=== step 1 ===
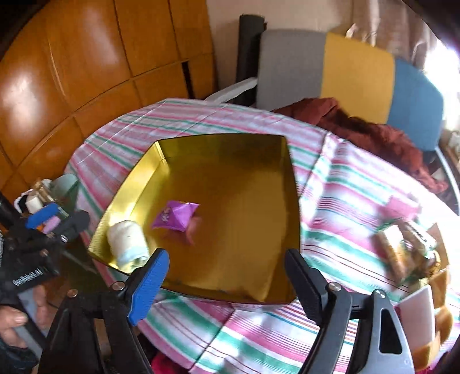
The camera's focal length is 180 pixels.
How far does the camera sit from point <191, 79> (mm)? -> approx. 1018 mm
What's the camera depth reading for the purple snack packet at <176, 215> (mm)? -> approx. 232 mm
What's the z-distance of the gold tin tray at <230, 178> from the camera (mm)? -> approx. 318 mm
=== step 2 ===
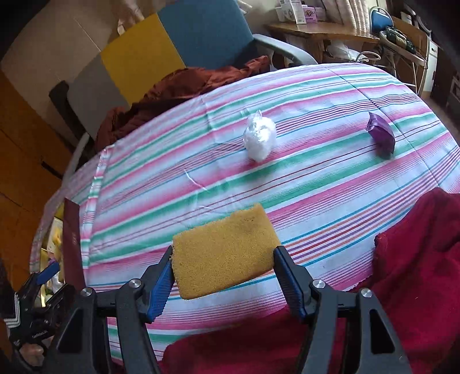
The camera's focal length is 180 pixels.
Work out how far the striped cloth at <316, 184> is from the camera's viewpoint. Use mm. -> approx. 195 mm
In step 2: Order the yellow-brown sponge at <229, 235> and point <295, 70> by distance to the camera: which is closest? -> the yellow-brown sponge at <229, 235>
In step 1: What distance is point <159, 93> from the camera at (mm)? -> approx. 898 mm
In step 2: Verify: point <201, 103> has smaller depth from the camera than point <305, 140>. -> no
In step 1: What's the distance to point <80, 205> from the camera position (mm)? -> approx. 333 mm
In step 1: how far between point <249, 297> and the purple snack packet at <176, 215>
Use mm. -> approx. 142 mm
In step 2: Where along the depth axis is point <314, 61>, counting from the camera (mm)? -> approx. 377 mm
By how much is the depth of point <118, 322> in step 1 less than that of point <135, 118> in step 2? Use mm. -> 433 mm
